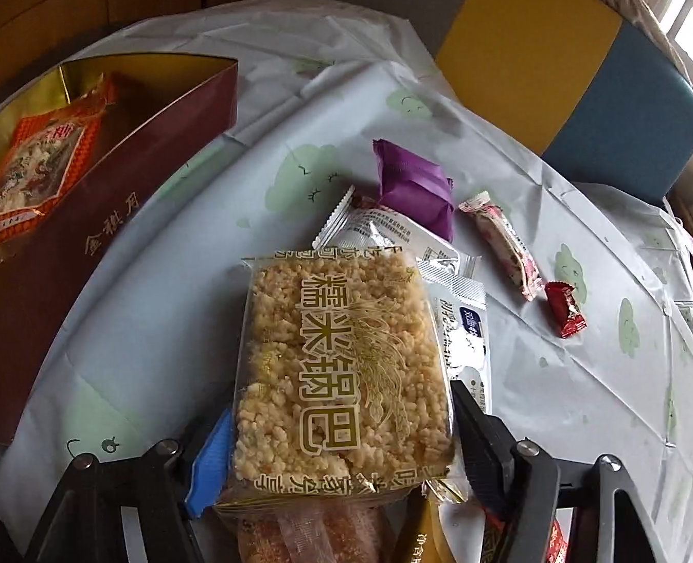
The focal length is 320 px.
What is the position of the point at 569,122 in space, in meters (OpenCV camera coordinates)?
(0.564, -0.414, 0.580)

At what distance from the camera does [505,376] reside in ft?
0.517

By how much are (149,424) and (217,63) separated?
224mm

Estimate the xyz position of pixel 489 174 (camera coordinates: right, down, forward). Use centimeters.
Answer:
(12.3, -9.4, 24.3)

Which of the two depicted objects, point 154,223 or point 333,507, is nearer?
point 333,507

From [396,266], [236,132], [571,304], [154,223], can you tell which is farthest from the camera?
[236,132]

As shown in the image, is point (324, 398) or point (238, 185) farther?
point (238, 185)

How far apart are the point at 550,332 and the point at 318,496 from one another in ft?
0.599

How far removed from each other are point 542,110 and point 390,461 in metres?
0.867

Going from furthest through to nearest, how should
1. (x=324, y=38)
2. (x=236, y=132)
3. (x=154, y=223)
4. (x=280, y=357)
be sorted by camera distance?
(x=324, y=38) → (x=236, y=132) → (x=154, y=223) → (x=280, y=357)

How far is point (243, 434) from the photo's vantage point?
0.086m

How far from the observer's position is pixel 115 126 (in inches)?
7.45

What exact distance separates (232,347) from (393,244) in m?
0.094

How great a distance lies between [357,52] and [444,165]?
10.78 inches

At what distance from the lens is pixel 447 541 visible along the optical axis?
84mm

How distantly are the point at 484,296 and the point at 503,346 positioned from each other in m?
0.032

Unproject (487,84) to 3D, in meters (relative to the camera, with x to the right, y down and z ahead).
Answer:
(0.361, -0.514, 0.639)

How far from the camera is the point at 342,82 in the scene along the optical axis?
231 millimetres

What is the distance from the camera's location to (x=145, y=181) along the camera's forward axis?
0.140m

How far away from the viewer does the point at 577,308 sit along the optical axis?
18.2 cm

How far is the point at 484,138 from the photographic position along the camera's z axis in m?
0.267

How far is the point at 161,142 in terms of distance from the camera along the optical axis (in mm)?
137

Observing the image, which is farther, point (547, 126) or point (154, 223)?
point (547, 126)
